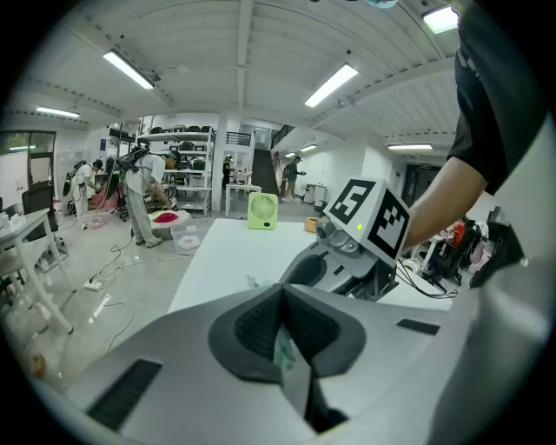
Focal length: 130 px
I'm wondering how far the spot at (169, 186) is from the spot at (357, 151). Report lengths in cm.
480.5 centimetres or so.
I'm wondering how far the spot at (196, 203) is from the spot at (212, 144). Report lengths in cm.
153.9 centimetres or so.
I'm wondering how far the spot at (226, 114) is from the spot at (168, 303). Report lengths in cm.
382.2 centimetres or so.
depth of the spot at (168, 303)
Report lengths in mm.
Roughly 785 millimetres from the viewpoint.
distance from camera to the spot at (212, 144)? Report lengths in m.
Roughly 2.807 metres from the viewpoint.
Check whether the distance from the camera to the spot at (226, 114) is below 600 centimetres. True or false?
True
